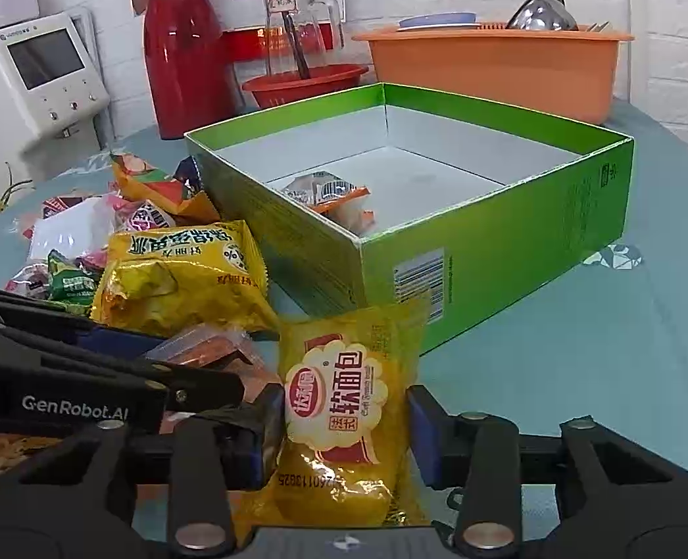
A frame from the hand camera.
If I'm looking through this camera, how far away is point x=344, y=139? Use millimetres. Close to 467 millimeters.
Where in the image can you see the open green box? x=498, y=242
